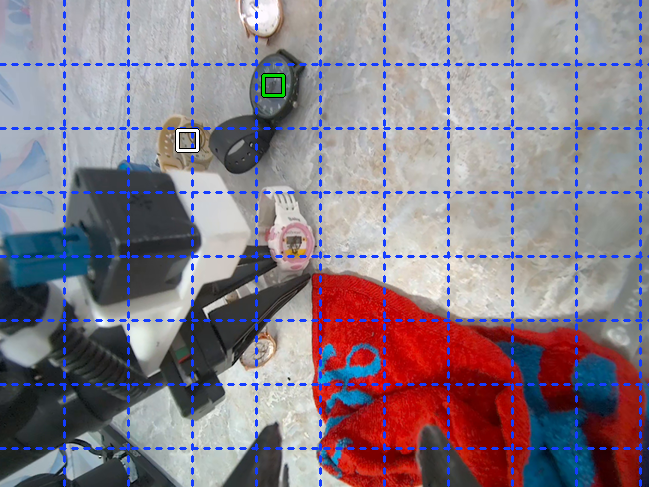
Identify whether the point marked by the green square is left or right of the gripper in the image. left
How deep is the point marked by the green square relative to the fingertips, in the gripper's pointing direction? approx. 178 mm
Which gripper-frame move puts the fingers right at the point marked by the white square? 141 mm left, 66 mm up and 202 mm forward
